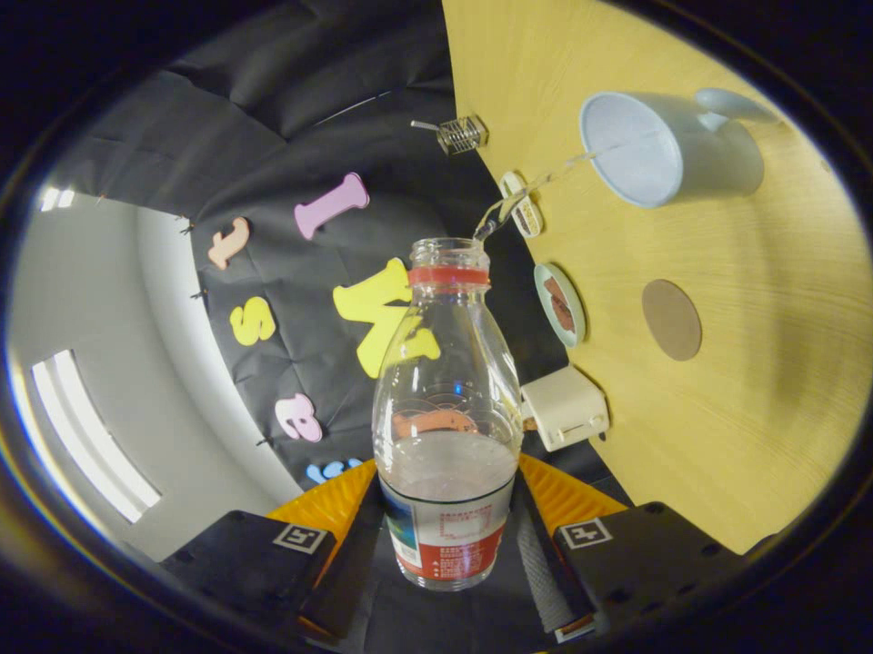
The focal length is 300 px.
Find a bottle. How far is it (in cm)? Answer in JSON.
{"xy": [446, 414], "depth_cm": 9.9}
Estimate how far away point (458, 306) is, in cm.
10.7
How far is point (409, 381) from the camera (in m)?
0.102
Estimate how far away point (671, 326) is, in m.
0.235
